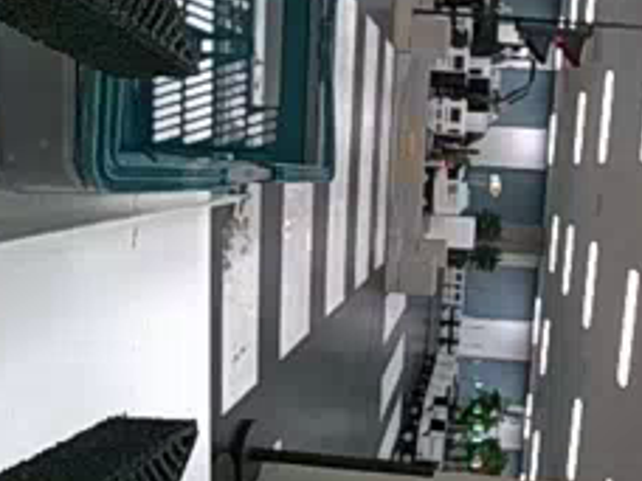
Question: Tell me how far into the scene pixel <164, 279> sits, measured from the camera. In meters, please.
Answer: Its depth is about 0.587 meters.

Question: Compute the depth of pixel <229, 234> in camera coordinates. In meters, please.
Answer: Maybe 2.600 meters.

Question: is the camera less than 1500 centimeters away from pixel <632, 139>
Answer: yes

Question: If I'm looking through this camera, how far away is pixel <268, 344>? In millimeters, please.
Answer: Approximately 3177 millimeters.

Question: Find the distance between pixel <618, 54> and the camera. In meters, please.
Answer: I'd say 7.273 meters.

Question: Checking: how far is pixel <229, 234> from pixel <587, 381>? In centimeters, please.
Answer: 676.4 centimeters or so.

